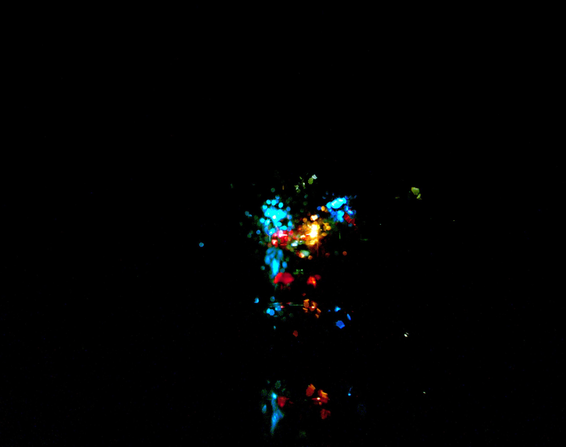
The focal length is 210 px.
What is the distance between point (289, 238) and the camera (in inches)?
365

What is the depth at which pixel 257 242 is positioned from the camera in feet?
58.5

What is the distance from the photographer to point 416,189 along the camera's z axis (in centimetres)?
653

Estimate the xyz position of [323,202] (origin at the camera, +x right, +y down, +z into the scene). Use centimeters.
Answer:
(695, -367, 4060)

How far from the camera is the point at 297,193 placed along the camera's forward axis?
4159cm

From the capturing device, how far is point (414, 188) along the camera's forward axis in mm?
6452

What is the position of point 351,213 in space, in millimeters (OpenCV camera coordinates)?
(14131, -1969, 46714)

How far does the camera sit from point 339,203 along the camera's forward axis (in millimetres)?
40240

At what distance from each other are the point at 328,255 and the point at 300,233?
155cm

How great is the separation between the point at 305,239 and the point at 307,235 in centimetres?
18

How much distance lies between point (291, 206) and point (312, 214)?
176 inches

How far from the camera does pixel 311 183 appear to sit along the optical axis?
41386 mm

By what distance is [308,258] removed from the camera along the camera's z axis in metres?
9.08

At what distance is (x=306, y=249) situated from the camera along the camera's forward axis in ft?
30.1

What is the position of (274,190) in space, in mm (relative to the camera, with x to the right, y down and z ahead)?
(-2490, -6354, 42415)
